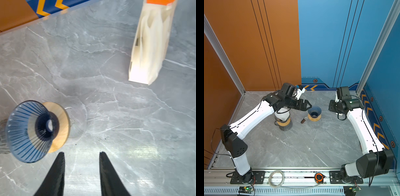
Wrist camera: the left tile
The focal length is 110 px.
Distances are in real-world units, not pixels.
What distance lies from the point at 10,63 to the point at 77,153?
418 millimetres

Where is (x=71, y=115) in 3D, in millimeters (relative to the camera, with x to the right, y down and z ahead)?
(-88, 52, 347)

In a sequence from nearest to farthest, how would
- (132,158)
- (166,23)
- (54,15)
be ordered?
(166,23), (132,158), (54,15)

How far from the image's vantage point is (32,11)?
1.300 ft

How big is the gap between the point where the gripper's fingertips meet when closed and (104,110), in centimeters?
24.3

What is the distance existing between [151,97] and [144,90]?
26mm

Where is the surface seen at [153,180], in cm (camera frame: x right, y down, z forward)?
(13.7, 19.3, 30.3)

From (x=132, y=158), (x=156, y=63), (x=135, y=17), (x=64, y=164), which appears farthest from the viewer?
(x=135, y=17)

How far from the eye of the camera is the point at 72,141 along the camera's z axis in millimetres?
338

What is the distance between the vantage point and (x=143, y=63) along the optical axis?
26.5cm

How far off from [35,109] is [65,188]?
26.4 cm

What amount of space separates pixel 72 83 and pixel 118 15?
0.833 ft

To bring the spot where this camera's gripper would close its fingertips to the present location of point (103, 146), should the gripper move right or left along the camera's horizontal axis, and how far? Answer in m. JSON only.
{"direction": "right", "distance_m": 0.029}

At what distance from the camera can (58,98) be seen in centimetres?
35.9

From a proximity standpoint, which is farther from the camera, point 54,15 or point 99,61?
point 54,15

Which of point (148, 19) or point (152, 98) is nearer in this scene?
point (148, 19)

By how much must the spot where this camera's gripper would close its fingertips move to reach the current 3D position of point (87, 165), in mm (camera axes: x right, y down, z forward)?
(-20, 138, 230)

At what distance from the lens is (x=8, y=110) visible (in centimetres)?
38.0

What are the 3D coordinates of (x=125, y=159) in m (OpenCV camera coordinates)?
(0.072, 0.155, 0.315)

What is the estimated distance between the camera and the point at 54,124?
0.727 ft

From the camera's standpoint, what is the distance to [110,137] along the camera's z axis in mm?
325

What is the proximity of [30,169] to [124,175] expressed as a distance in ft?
0.975

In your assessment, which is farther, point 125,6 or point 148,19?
point 125,6

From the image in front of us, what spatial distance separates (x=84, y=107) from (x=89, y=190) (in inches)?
8.65

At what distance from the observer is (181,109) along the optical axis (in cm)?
31.2

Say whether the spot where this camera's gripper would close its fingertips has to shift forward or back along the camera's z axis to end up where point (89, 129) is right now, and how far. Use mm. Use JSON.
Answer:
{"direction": "forward", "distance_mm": 241}

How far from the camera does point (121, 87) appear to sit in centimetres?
33.6
